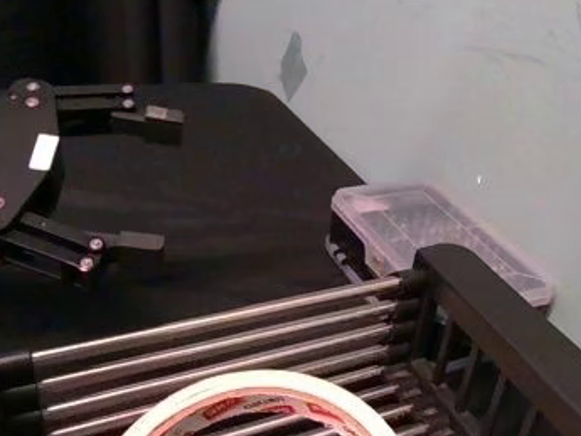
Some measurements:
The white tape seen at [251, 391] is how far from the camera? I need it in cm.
19.6cm
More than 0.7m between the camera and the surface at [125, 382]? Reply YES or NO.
NO
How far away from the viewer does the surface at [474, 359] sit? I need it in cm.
32.2cm
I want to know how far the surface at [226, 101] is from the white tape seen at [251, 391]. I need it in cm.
61.1cm
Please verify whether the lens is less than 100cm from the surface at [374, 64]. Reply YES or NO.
YES
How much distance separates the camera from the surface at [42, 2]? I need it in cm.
89.6cm
